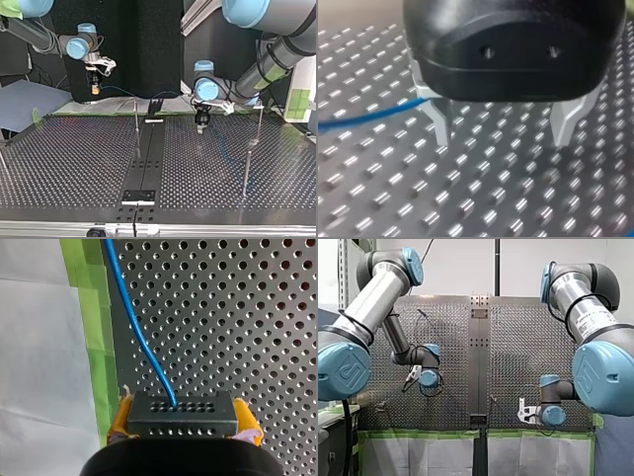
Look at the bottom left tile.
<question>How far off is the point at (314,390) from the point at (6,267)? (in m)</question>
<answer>0.405m</answer>
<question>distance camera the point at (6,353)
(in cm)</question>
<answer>48.0cm</answer>
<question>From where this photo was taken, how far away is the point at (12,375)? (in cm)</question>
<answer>50.3cm</answer>
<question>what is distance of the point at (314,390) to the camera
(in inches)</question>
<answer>12.9in</answer>
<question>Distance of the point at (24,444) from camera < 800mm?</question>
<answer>yes</answer>
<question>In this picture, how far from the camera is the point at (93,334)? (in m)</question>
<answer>0.393m</answer>
